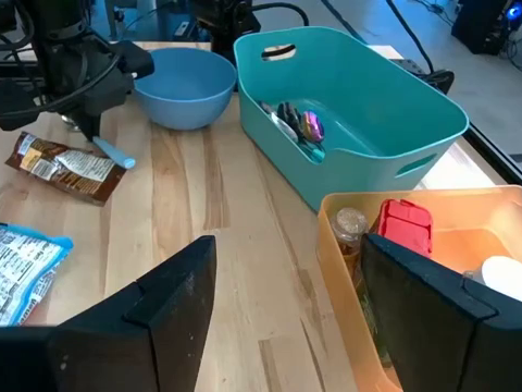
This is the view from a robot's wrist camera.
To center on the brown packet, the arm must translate left.
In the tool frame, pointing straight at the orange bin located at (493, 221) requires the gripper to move down.
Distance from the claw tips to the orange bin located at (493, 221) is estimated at 41.6 cm.
